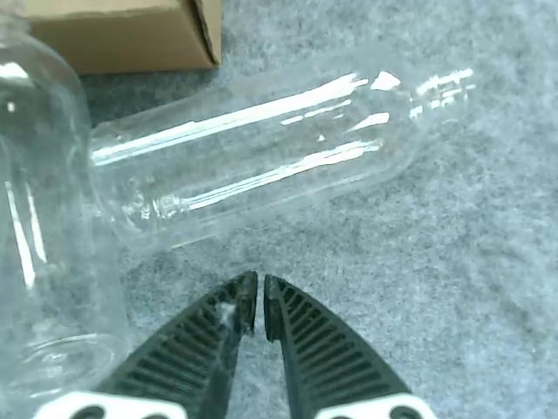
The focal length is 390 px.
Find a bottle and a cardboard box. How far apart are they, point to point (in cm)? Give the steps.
Bottle: pixel (187, 169), depth ~ 14.3 cm
Cardboard box: pixel (101, 35), depth ~ 11.8 cm
Offset in the image plane ~ 4.2 cm
Depth offset = 14.3 - 11.8 = 2.5 cm
Distance = sqrt(offset in the image plane**2 + depth offset**2) = sqrt(4.2**2 + 2.5**2) = 4.9 cm
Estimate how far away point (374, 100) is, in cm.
14.3
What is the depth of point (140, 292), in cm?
13.8
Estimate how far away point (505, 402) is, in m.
0.13
